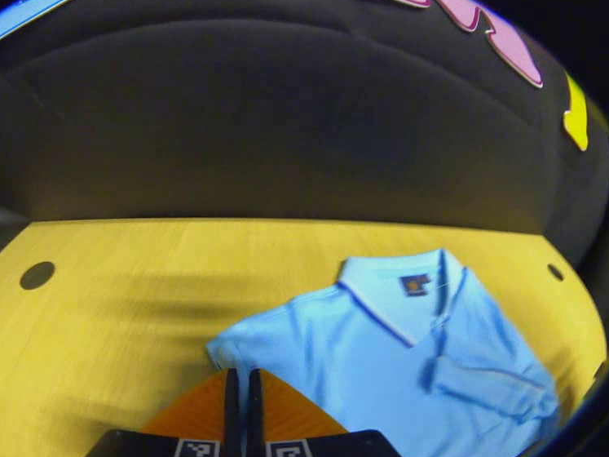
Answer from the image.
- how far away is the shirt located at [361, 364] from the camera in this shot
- 17 cm
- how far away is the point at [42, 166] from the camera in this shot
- 17 cm
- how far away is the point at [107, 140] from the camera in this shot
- 18 cm
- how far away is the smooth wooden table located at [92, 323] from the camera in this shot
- 15 cm
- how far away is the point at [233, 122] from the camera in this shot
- 20 cm
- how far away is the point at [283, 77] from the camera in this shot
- 18 cm
